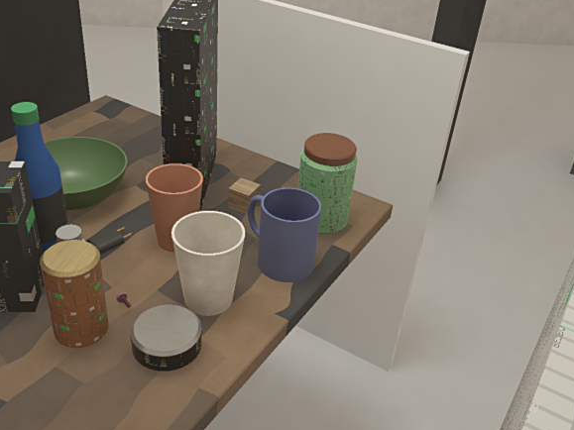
[request] camera-to-block at (243, 194) minus camera-to-mug at (287, 237)? Round it.
[reply] 16 cm more distance.
[request] depth of the jar at (329, 176)
Round it.
[reply] Around 93 cm.
[request] Camera distance of the charger at (108, 240)? Round it.
[reply] Somewhere near 92 cm.
[request] Compare the surface at (58, 332) with the surface at (81, 38): which one is closer to the camera?
[reply] Going with the surface at (58, 332).
